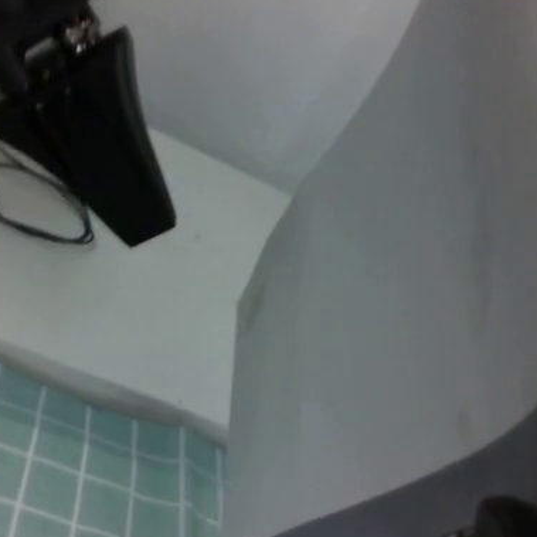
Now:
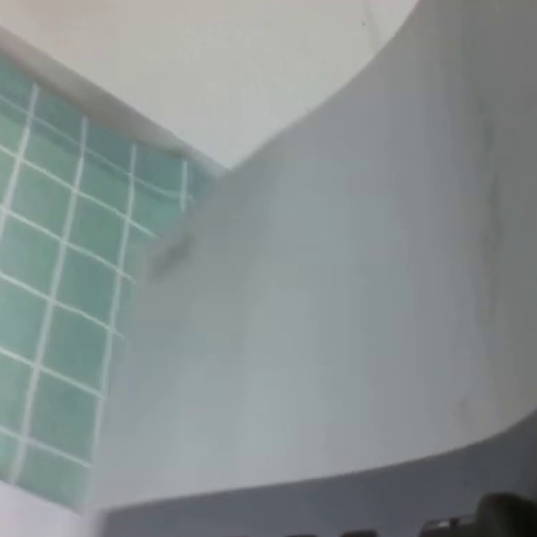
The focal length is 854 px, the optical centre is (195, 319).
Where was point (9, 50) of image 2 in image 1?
[18, 362]
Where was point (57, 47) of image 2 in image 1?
[60, 350]
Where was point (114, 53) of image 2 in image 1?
[111, 343]
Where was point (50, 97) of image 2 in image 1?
[56, 395]
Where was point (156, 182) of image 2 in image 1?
[156, 451]
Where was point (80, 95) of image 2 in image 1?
[82, 388]
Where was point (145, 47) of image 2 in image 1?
[139, 332]
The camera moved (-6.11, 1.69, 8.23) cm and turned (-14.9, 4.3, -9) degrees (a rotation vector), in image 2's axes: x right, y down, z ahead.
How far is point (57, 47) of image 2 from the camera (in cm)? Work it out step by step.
Match in image 1: (60, 350)
Lens distortion: small
With the camera's turn undone = (60, 350) rotated by (14.9, -4.3, 9) degrees = (3, 96)
Parallax in x = 3 − 57 = -54 px
Pixels from centre = 3 − 195 = -192 px
Depth = (focal length × move right − pixels from centre × move ahead) ÷ parallax = (854 × (-6.11) − (-192) × 8.23) ÷ (-54) = (-5217.94 − (-1580.16)) ÷ (-54) = -3637.78 ÷ (-54) = 67.4 cm
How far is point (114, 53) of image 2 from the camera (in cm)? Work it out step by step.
Match in image 1: (111, 343)
Lens distortion: small
With the camera's turn undone = (111, 343) rotated by (14.9, -4.3, 9) degrees = (57, 98)
Parallax in x = 57 − 114 = -57 px
Pixels from centre = 57 − 195 = -138 px
Depth = (focal length × move right − pixels from centre × move ahead) ÷ parallax = (854 × (-6.11) − (-138) × 8.23) ÷ (-57) = (-5217.94 − (-1135.74)) ÷ (-57) = -4082.2 ÷ (-57) = 71.6 cm
